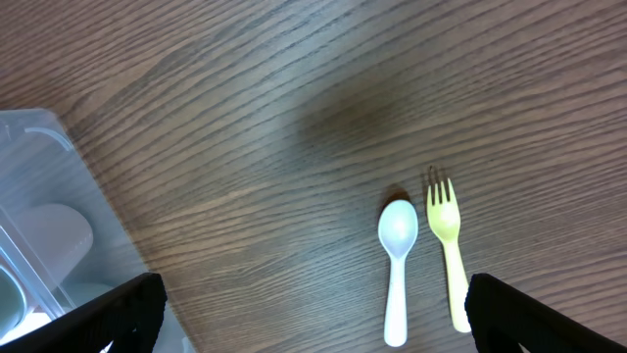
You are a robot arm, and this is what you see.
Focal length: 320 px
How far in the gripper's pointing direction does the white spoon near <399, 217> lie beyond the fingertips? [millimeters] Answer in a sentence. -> Moving straight along its axis, the tool tip reaches the level of the white spoon near <399, 217> after 149 mm.
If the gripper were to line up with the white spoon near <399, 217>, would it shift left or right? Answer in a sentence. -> In the photo, the white spoon near <399, 217> is found to the right of the gripper.
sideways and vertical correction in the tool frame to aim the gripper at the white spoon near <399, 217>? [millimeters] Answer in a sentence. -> Aligning the claw with the white spoon near <399, 217> in gripper coordinates takes 71 mm to the right and 67 mm down.
